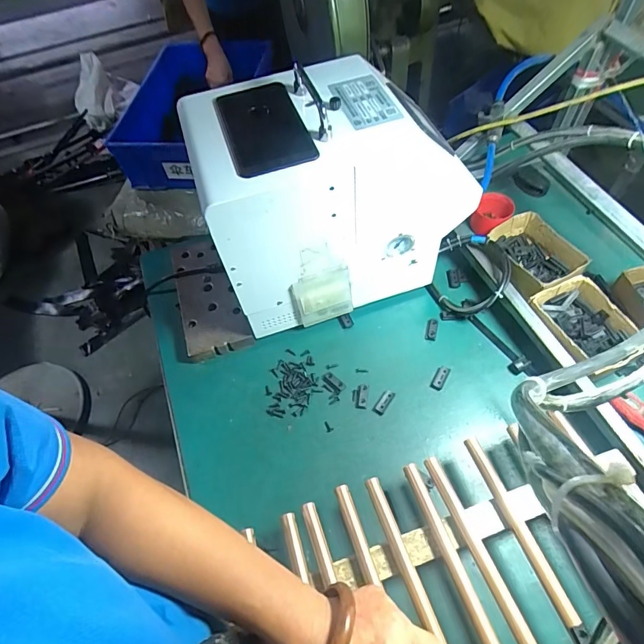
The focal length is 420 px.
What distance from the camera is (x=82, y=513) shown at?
311 mm

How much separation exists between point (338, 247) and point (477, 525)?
368mm

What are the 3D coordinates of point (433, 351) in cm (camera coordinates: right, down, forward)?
(17.1, 4.6, 64.6)

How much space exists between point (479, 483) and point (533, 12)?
3.777 ft

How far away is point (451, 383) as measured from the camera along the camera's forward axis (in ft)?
2.008

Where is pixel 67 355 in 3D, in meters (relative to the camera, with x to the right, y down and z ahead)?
(-1.069, 0.140, 1.789)

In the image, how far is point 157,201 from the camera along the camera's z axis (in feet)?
4.134

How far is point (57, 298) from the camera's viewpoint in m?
1.974

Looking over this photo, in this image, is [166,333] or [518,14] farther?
[518,14]

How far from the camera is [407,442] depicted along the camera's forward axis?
0.575 metres

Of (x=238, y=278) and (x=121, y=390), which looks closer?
(x=238, y=278)

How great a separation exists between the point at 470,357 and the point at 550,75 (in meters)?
0.464

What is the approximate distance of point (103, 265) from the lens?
2.122 meters

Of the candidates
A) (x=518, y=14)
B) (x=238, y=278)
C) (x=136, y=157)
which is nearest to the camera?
(x=238, y=278)

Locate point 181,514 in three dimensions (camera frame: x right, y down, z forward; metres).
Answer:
(-0.118, 0.162, 0.358)

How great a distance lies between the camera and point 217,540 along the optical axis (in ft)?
1.188

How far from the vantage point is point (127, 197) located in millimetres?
1267

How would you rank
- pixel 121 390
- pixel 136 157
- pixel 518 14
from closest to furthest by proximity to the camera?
pixel 518 14, pixel 136 157, pixel 121 390

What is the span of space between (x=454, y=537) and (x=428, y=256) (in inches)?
14.82

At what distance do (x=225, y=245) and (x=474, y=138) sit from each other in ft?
1.605

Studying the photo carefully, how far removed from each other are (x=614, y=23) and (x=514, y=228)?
0.317 meters

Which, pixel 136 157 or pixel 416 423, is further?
pixel 136 157

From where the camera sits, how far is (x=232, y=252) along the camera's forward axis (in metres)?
0.503
